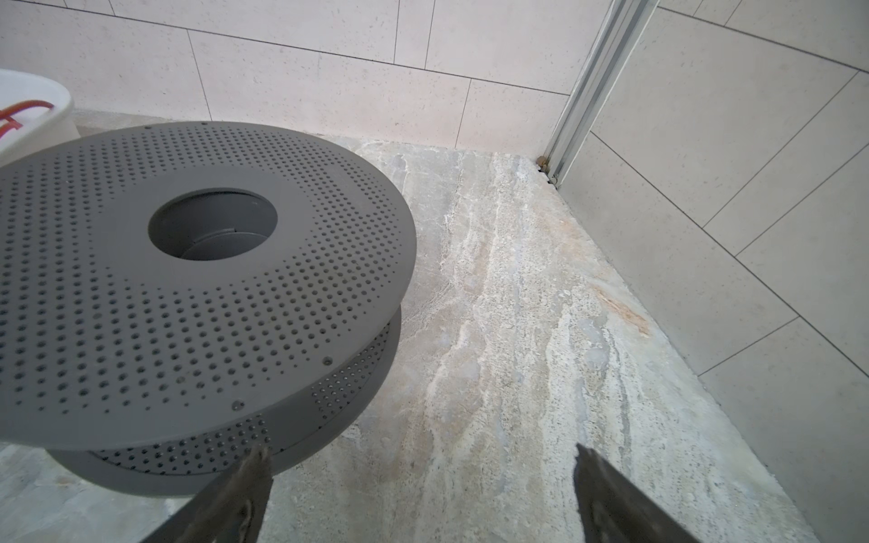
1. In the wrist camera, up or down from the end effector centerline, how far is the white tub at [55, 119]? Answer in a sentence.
Seen from the wrist camera, the white tub at [55, 119] sits off the gripper axis vertically, at 92 millimetres up.
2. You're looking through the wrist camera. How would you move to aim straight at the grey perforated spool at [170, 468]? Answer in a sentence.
To line the gripper up with the grey perforated spool at [170, 468], it should move 109 millimetres to the left and 39 millimetres down.
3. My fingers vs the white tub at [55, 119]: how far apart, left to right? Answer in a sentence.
Centering the tool tip on the white tub at [55, 119] calls for a sideways translation of 211 millimetres to the left.
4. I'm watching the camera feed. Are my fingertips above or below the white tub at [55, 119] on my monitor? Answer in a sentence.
The fingertips appear below the white tub at [55, 119] in the photo.
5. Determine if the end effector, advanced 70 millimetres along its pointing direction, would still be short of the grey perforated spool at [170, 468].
no
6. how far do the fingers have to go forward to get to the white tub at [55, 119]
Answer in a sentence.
Along the tool axis, the white tub at [55, 119] sits beyond the tool tip by 146 millimetres.
